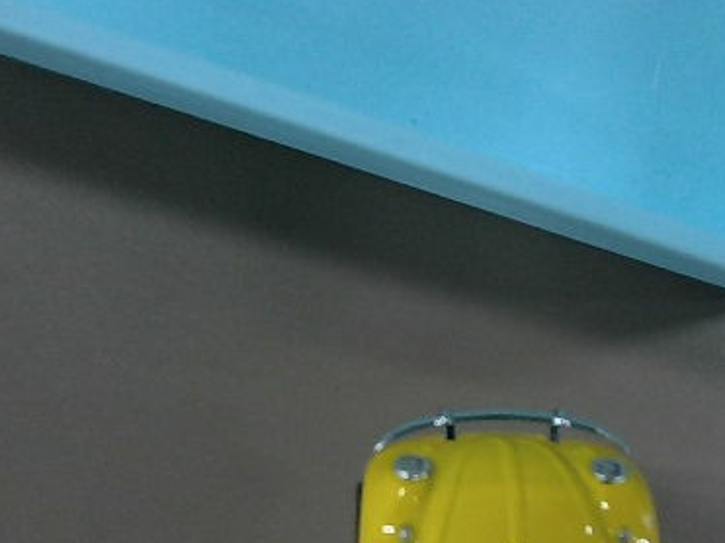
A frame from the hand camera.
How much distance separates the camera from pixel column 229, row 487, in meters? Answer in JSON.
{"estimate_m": 0.218}
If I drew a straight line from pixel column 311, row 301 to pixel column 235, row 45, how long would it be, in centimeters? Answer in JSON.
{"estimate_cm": 6.3}
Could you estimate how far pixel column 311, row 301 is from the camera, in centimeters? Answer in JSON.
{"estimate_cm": 21.9}
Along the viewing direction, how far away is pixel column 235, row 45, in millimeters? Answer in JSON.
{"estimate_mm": 216}
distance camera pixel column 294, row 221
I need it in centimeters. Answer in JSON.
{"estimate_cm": 21.8}
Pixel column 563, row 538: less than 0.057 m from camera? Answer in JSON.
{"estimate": false}
